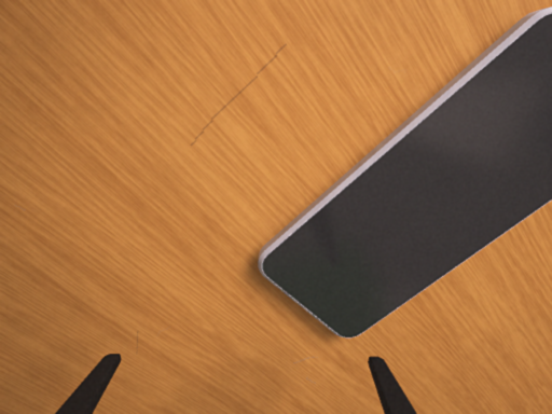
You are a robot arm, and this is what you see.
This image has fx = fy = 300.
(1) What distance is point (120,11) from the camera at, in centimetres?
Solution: 10.4
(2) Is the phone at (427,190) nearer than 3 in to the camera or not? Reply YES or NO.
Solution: NO
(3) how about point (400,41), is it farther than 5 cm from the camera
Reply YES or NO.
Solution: YES
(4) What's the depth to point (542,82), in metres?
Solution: 0.113
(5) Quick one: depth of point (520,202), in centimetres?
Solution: 13.3
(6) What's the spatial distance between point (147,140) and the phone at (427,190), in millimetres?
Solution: 120
